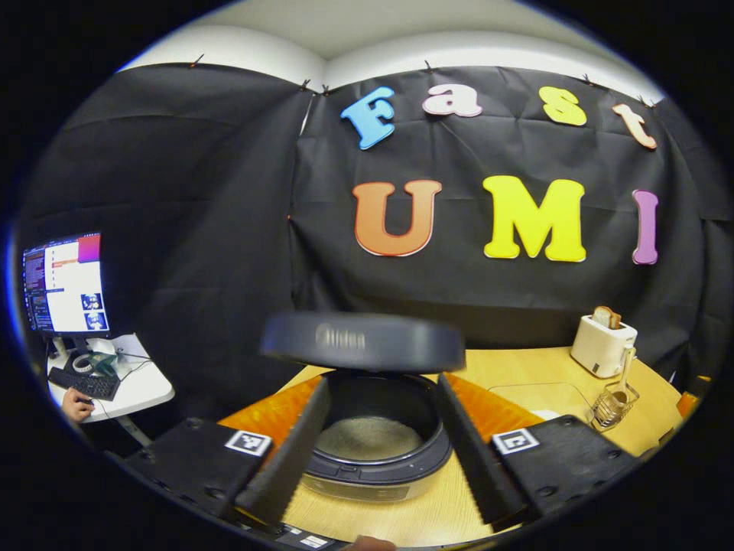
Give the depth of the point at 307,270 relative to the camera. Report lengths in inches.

35.1 inches.

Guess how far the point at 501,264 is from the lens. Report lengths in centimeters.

62.9 centimeters.

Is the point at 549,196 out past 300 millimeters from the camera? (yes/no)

Yes.

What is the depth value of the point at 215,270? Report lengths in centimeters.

72.3 centimeters.

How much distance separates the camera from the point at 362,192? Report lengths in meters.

0.780 meters.

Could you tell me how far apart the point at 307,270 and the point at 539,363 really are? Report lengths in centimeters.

86.1 centimeters.

